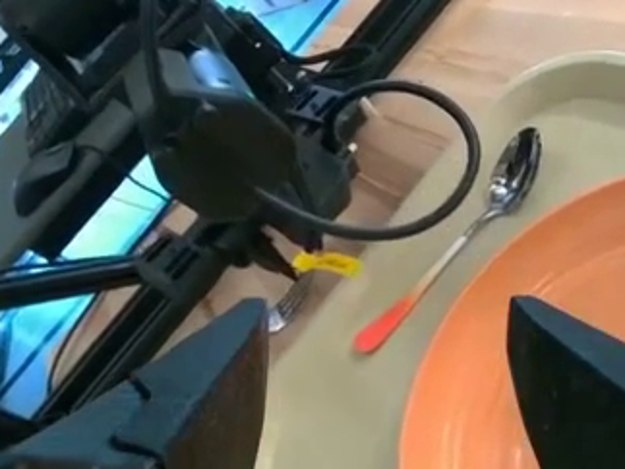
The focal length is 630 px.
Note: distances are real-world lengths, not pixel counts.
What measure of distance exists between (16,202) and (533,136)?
69.6 cm

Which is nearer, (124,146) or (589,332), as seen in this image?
(589,332)

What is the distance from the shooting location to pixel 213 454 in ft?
0.241

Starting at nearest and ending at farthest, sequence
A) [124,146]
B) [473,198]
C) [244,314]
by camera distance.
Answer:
1. [244,314]
2. [473,198]
3. [124,146]

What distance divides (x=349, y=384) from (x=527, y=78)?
229mm

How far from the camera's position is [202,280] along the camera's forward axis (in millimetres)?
561

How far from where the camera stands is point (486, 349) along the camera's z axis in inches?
12.56

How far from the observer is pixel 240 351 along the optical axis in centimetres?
8.2

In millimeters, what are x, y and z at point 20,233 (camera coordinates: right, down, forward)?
(-373, -2, 815)

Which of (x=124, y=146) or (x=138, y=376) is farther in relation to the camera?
(x=124, y=146)

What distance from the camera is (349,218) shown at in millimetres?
489

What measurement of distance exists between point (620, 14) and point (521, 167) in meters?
0.139

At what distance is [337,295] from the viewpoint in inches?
17.30

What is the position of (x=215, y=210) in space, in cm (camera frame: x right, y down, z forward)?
(-4.6, -1.2, 30.2)

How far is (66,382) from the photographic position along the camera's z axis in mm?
598

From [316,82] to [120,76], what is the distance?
0.938 ft

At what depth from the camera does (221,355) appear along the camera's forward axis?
0.263 ft
